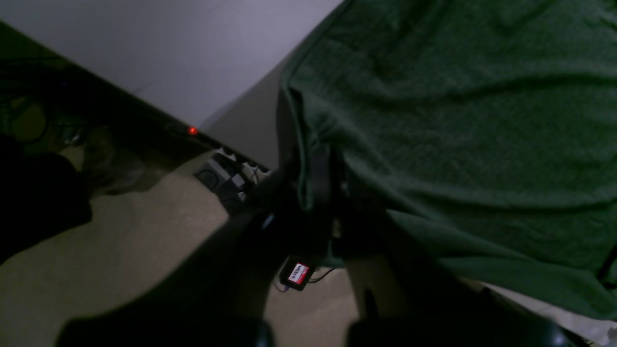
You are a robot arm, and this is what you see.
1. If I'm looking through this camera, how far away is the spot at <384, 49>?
6.0 inches
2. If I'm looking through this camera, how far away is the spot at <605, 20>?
7.6 inches
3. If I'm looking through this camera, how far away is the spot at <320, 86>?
5.9 inches
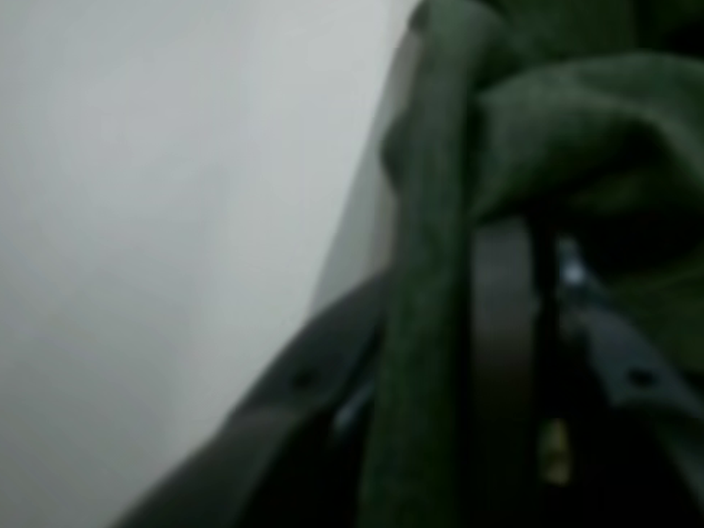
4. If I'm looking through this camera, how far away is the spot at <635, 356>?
3.4 inches
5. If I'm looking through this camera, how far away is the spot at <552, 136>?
4.7 inches
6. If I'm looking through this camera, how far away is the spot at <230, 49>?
6.7 inches
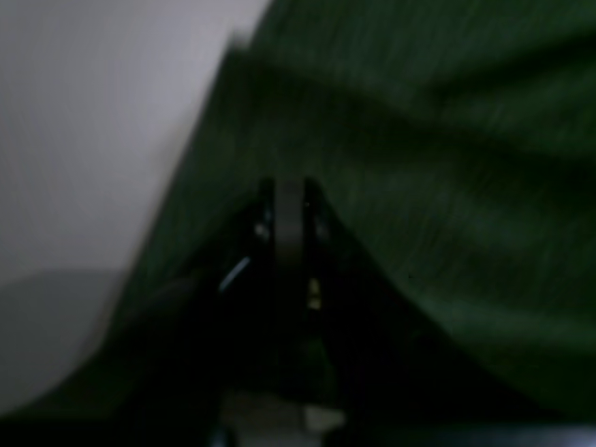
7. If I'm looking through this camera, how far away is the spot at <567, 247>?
5.0 inches
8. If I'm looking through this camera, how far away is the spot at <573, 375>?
4.9 inches
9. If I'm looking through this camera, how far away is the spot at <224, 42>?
4.8 inches
